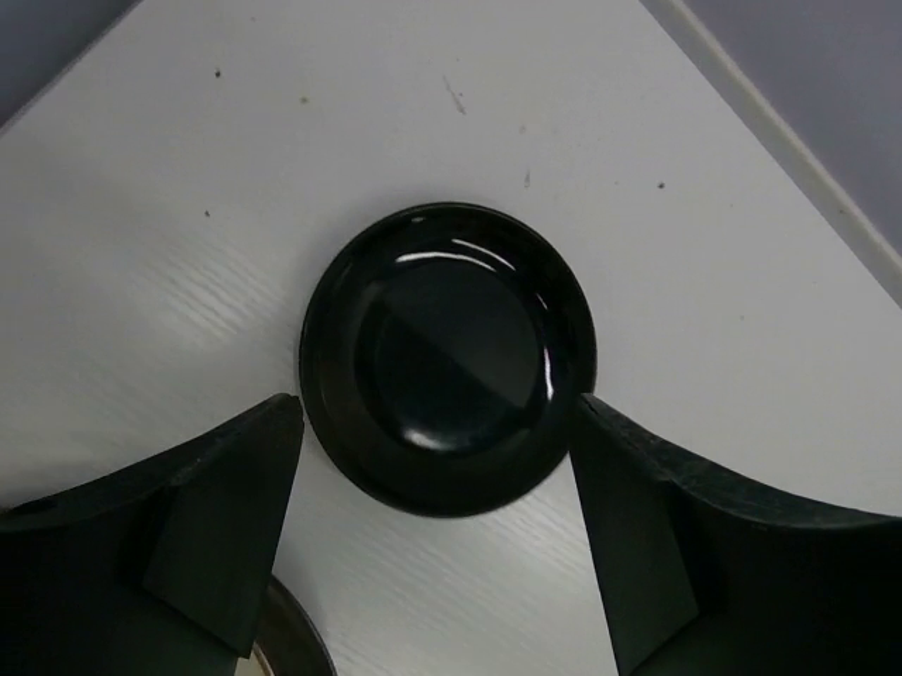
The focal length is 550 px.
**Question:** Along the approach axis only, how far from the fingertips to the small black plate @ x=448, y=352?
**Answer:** About 8.0 centimetres.

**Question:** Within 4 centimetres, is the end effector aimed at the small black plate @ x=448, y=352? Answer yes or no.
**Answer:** no

